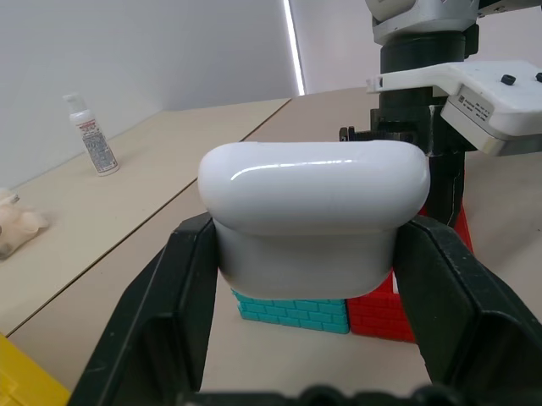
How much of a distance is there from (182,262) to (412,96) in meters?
0.164

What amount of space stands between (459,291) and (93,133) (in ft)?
1.885

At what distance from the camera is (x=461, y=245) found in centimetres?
7.2

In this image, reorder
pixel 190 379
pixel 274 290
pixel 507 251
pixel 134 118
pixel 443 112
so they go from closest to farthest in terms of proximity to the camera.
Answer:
pixel 190 379
pixel 274 290
pixel 443 112
pixel 507 251
pixel 134 118

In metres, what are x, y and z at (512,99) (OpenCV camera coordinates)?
(0.093, -0.041, 0.125)

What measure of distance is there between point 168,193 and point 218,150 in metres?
0.366

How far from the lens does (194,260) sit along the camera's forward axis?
0.075 metres

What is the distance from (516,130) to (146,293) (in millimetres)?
138

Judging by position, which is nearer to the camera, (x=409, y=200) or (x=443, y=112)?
(x=409, y=200)

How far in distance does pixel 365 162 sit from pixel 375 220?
0.013 metres

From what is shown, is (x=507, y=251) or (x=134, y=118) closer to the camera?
(x=507, y=251)

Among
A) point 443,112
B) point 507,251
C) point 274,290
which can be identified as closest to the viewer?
point 274,290

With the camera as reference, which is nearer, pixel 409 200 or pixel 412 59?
pixel 409 200

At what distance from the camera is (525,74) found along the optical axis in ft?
0.461

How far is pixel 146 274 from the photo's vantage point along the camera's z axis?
2.75 inches

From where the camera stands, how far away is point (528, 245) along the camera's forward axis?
0.222m

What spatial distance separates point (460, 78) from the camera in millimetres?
142

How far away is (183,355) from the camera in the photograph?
0.065 metres

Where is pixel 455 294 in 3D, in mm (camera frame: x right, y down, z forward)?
(36, 17, 64)

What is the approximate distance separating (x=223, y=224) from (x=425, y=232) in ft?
0.157

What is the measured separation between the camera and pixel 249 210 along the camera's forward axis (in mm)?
74

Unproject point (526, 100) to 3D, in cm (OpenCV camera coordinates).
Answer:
(9.8, -4.0, 12.5)

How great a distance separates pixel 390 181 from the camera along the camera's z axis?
7.1 cm
